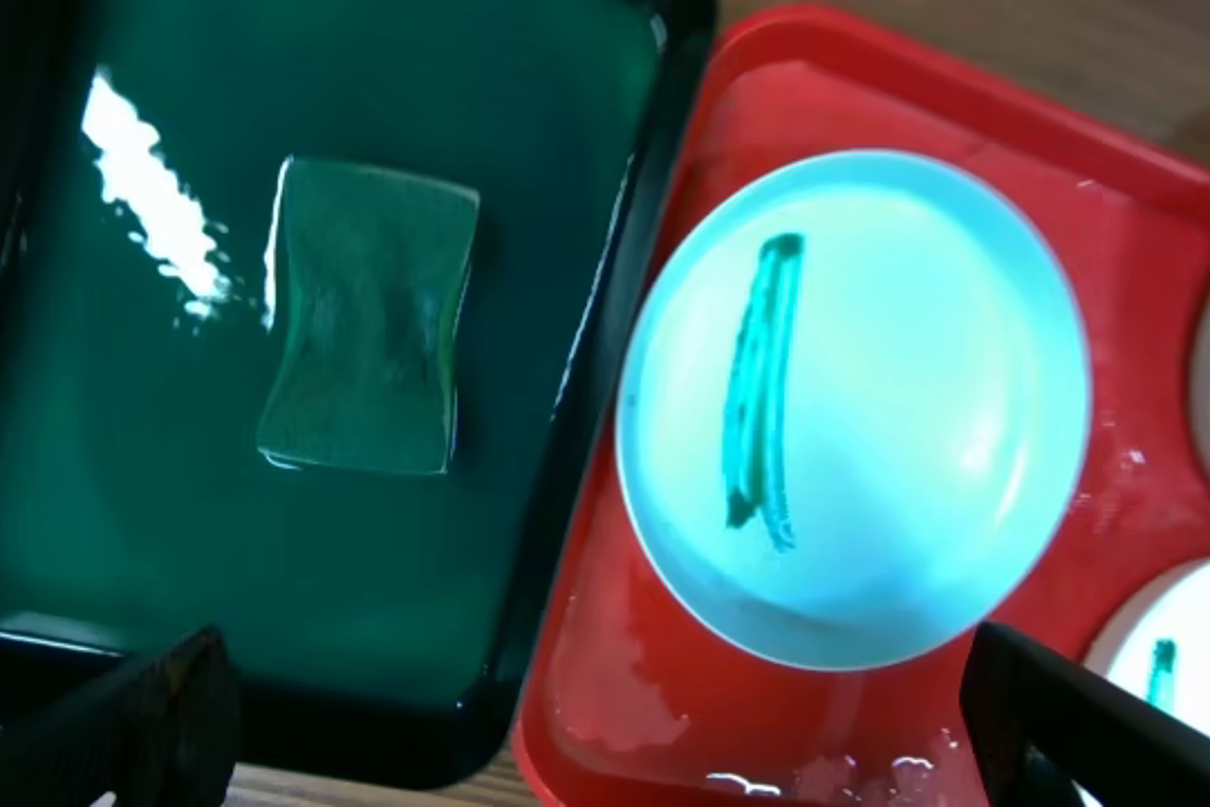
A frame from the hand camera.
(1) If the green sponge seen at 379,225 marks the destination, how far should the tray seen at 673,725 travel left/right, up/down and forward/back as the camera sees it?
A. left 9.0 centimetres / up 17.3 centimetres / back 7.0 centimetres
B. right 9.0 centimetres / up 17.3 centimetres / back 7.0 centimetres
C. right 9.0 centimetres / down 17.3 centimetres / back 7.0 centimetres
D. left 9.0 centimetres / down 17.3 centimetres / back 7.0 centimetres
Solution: A. left 9.0 centimetres / up 17.3 centimetres / back 7.0 centimetres
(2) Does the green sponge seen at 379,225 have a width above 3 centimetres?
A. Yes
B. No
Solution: A. Yes
